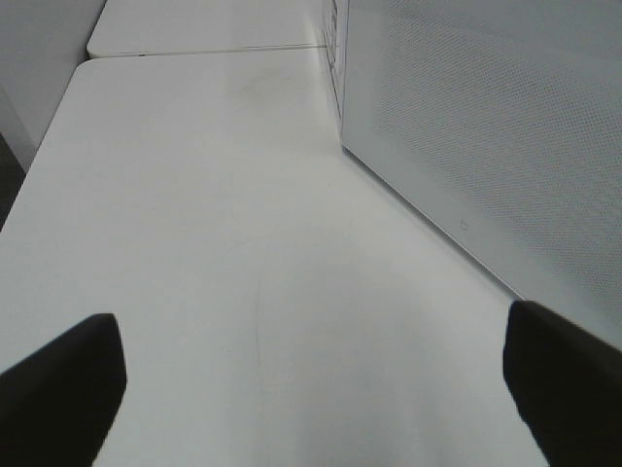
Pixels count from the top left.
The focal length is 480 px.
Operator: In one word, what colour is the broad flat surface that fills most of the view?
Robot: White
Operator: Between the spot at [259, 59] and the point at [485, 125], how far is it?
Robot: roughly 0.43 meters
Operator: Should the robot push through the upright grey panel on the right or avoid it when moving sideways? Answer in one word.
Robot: Avoid
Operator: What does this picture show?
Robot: A mostly bare, pale surface with a large grey panel standing at the right and two dark gripper fingers at the lower edges.
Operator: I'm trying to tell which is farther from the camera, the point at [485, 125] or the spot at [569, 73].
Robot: The point at [485, 125] is more distant.
